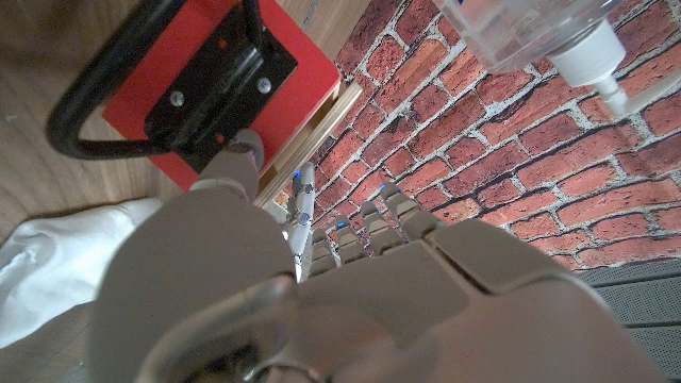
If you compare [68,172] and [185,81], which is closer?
[185,81]

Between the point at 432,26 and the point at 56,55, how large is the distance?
1.749ft

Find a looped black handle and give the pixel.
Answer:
[96, 101]

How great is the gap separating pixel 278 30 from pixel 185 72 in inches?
2.05

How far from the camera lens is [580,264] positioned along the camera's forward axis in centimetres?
61.1

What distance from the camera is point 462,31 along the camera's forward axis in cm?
18.4

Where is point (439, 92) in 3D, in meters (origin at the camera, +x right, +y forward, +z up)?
(0.229, 0.523, 0.213)

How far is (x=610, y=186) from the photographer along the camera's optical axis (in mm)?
486

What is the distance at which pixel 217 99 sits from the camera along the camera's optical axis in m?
0.126

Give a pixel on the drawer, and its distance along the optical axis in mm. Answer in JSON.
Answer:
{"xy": [229, 80], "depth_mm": 123}

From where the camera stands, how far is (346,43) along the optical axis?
538 millimetres

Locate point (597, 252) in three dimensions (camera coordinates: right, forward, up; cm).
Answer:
(63.3, 57.5, -12.3)

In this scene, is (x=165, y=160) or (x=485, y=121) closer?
(x=165, y=160)

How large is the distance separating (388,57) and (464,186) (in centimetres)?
35.0

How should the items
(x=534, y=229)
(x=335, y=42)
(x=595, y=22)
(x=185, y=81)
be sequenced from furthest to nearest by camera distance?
(x=534, y=229) > (x=335, y=42) > (x=595, y=22) > (x=185, y=81)

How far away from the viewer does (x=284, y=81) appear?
13.0cm

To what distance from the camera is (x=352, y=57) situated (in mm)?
552

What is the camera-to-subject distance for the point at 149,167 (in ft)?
0.773

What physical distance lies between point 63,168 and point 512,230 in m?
0.816
